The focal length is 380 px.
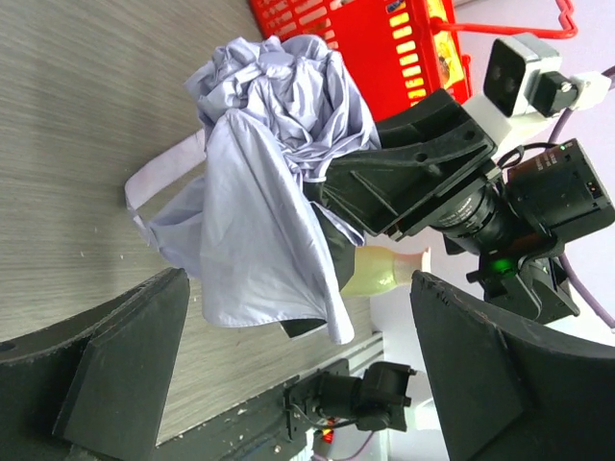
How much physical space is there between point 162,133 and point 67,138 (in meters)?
0.09

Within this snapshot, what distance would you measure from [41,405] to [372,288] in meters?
0.50

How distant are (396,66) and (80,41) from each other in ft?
1.19

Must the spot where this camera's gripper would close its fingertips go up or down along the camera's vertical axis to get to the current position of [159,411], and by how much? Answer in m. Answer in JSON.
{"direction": "down", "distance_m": 0.038}

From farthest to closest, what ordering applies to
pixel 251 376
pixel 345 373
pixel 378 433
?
pixel 378 433 → pixel 345 373 → pixel 251 376

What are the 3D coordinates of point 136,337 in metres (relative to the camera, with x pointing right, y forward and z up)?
(-0.047, 0.103, -0.029)

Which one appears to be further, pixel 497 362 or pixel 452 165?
pixel 452 165

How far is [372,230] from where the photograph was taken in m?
0.27

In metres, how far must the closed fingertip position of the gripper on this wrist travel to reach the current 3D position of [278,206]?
0.06

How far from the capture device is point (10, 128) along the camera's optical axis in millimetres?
259

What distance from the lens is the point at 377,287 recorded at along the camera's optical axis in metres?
0.54

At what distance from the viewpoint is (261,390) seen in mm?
470

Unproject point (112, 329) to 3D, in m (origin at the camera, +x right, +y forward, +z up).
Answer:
(-0.047, 0.090, -0.023)

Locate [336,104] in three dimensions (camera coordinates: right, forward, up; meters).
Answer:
(0.016, 0.211, 0.072)

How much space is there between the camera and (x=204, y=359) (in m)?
0.39

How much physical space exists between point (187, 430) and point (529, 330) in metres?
0.37

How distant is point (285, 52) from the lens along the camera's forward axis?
0.676 ft

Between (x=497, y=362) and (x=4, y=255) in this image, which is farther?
(x=4, y=255)

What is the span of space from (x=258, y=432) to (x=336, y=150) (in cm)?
38.0

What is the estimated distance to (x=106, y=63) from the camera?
325mm

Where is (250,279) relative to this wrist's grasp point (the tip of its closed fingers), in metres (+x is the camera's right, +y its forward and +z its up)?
(-0.030, 0.070, -0.009)

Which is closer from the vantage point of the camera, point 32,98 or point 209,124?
point 209,124

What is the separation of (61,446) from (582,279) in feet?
2.65

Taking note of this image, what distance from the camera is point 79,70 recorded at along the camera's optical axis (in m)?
0.30

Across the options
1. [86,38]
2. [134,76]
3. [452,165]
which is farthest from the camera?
[134,76]

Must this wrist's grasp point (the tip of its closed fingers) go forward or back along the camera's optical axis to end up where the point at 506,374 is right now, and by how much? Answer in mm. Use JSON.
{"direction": "back", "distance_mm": 71}

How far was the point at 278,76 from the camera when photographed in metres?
0.20
